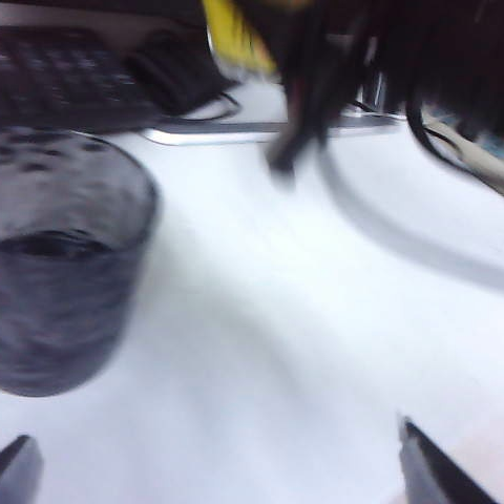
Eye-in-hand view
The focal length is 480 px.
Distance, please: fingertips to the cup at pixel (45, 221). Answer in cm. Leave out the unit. 13.1
